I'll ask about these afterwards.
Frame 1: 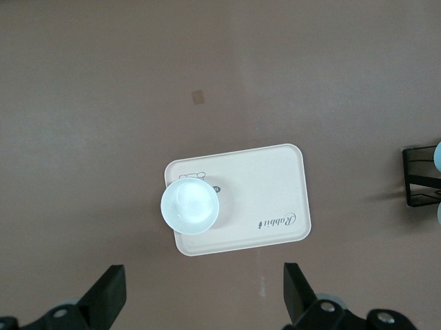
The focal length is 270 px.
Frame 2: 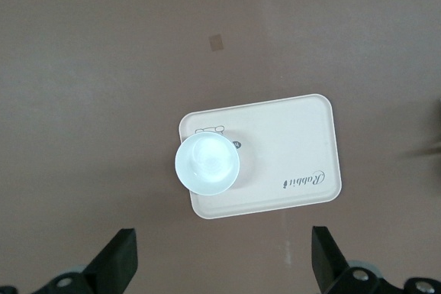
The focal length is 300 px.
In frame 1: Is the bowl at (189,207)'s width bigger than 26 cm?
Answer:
nope
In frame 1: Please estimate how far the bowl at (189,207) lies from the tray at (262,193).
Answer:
16.3 cm
